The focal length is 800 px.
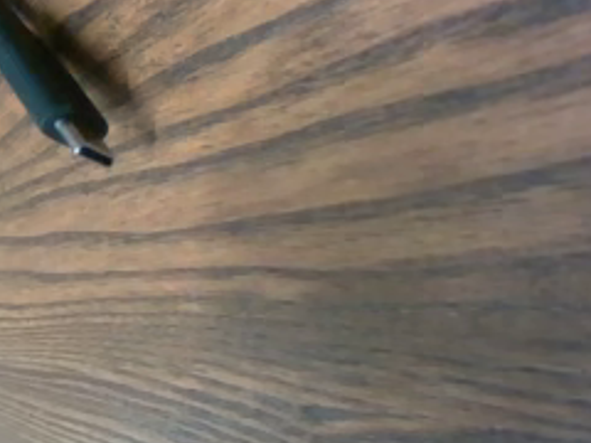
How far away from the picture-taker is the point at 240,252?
11.5cm

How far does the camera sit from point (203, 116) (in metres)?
0.108

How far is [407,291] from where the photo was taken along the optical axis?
0.308ft

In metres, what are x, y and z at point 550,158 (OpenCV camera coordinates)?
(0.020, -0.005, 0.074)

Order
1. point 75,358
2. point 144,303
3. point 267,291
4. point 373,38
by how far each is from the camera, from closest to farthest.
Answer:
1. point 373,38
2. point 267,291
3. point 144,303
4. point 75,358

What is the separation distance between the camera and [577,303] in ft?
0.258

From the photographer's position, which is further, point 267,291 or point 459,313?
point 267,291

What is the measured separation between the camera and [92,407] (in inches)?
7.75

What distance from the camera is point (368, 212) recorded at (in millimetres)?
93

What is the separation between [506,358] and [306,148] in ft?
0.102

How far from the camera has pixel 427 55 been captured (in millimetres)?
78

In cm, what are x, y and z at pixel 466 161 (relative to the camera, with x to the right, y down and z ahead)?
(1.5, -0.5, 8.0)

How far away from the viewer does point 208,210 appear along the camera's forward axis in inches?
4.57

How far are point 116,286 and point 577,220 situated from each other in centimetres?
9.7

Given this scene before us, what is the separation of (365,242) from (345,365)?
0.021m

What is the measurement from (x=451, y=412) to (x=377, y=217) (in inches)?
0.96

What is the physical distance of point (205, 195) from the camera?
0.115 metres

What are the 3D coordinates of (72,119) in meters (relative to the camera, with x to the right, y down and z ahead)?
(-0.034, -0.016, 0.121)

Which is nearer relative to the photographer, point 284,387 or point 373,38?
point 373,38

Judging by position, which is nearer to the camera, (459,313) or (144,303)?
(459,313)

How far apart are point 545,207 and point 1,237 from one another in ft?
0.492

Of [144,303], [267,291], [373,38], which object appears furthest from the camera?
[144,303]
